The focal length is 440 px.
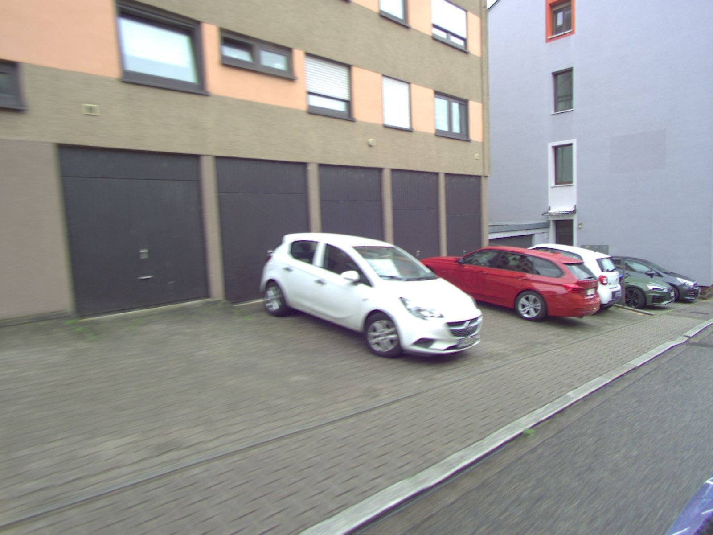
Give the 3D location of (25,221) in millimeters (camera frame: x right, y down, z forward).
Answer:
(-4739, -639, 6421)

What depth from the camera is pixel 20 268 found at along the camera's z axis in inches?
252

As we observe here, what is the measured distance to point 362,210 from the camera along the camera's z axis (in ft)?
36.6

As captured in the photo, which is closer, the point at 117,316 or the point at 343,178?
the point at 117,316

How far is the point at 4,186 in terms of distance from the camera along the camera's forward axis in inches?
245

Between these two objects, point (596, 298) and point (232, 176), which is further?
point (596, 298)

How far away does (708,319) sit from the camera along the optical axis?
36.2 feet

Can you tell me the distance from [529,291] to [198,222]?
6887 millimetres

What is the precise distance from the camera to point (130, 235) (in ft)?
24.4

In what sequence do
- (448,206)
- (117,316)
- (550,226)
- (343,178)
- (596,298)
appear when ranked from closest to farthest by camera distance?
(117,316), (596,298), (343,178), (448,206), (550,226)

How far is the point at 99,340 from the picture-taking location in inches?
234

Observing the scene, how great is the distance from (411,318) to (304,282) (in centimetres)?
212

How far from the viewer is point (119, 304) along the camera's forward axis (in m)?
7.38

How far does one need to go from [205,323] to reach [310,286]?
173 centimetres

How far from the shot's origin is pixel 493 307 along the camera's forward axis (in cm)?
1020

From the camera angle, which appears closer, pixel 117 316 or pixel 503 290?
pixel 117 316

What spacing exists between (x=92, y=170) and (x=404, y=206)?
7.62 metres

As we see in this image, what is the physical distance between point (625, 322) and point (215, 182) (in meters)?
9.55

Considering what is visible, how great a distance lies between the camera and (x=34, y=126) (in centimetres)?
646

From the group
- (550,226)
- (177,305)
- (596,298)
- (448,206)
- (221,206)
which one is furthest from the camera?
(550,226)

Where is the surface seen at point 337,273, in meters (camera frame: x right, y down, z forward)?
(-0.30, 0.08, 6.99)

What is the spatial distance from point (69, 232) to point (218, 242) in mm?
2375

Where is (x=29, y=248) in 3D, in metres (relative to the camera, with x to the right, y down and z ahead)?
(-4.71, -0.26, 6.46)
